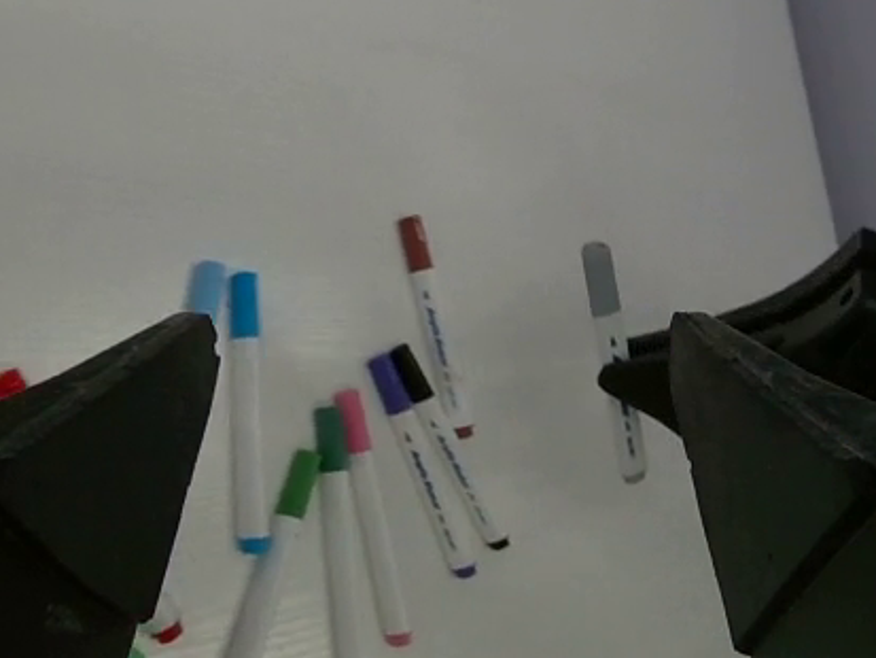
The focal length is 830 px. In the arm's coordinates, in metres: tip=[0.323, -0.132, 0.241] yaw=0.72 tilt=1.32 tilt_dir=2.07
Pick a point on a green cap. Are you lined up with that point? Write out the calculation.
Green cap: pixel (304, 472)
Spot straight below the gripper: (66, 436)
Gap right in the picture ≈ 0.103 m
Gap up in the picture ≈ -0.009 m
Picture right, in the arm's axes = (cos(yaw), sin(yaw)) = (cos(0.72), sin(0.72)) = (0.752, 0.659)
Picture up, in the arm's axes = (-sin(yaw), cos(yaw)) = (-0.659, 0.752)
Move = gap right * picture right + gap up * picture up = 0.103 * (0.752, 0.659) + (-0.009) * (-0.659, 0.752) = (0.083, 0.061) m
Target = tip + move = (0.323, -0.132) + (0.083, 0.061) = (0.406, -0.071) m
Length of the move = sqrt(0.083^2 + 0.061^2) = 0.103 m
Lined up (within 0.02 m)? 0.103 >= 0.02, so no
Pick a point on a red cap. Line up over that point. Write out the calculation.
Red cap: pixel (412, 228)
Spot straight below the gripper: (66, 436)
Gap right in the picture ≈ 0.159 m
Gap up in the picture ≈ 0.122 m
Picture right, in the arm's axes = (cos(yaw), sin(yaw)) = (cos(0.72), sin(0.72)) = (0.752, 0.659)
Picture up, in the arm's axes = (-sin(yaw), cos(yaw)) = (-0.659, 0.752)
Move = gap right * picture right + gap up * picture up = 0.159 * (0.752, 0.659) + 0.122 * (-0.659, 0.752) = (0.039, 0.197) m
Target = tip + move = (0.323, -0.132) + (0.039, 0.197) = (0.362, 0.065) m
Length of the move = sqrt(0.039^2 + 0.197^2) = 0.201 m
Already lined up (within 0.02 m)? 0.201 >= 0.02, so no
